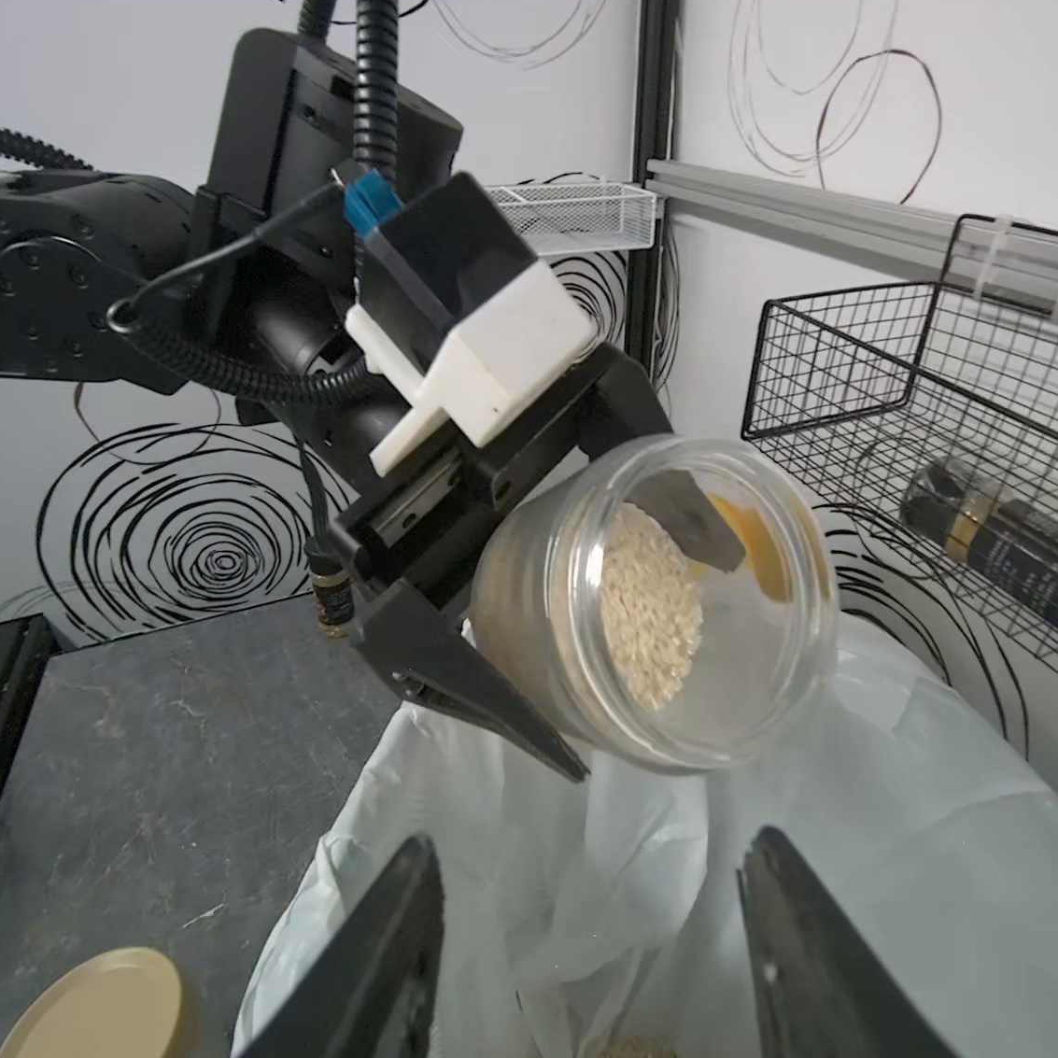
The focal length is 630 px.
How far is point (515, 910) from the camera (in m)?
0.313
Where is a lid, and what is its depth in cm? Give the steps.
Pixel: (103, 1016)
Opposite edges: (31, 1006), (182, 1006)
Span in pixels = 182 − 31 = 151 px
Real span ≈ 7.5 cm
Distance = focal length × real span ÷ span in pixels = 630 × 7.5 ÷ 151 = 31.3 cm
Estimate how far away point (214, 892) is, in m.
0.467
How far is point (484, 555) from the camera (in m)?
0.219
